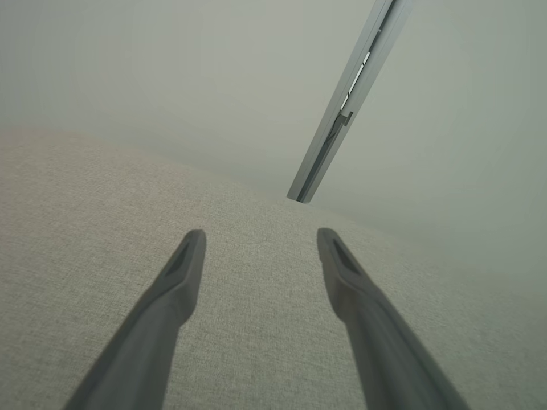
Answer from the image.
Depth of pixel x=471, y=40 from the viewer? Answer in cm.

Approximately 60.6 cm

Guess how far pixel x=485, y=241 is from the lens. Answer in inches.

Approximately 32.8 in

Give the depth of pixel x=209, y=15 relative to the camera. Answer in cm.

Approximately 58.8 cm

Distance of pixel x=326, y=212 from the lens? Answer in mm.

Approximately 480 mm

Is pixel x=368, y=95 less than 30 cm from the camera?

No

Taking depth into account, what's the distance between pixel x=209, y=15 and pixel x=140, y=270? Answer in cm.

Approximately 58.0 cm

